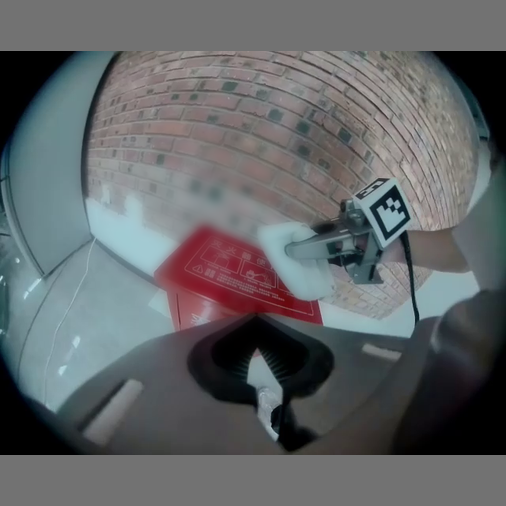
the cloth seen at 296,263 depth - 0.193 metres
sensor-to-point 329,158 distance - 0.265 metres
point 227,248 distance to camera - 0.285 metres
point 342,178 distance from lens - 0.290 metres
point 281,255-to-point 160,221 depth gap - 0.237 metres
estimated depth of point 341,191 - 0.310 metres
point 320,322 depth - 0.226 metres
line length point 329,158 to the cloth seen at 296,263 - 0.348 metres
